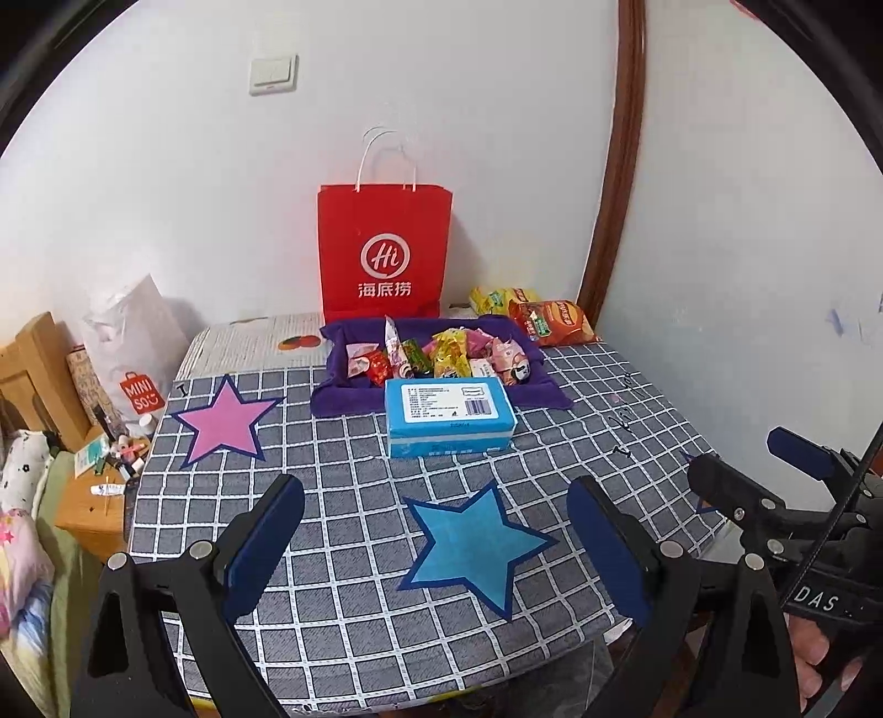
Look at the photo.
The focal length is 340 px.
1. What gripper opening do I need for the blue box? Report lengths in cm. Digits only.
9.8
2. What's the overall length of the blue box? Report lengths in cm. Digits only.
15.7
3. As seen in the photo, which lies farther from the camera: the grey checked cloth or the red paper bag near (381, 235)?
red paper bag
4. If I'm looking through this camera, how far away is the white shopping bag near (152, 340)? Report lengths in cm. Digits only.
47.1
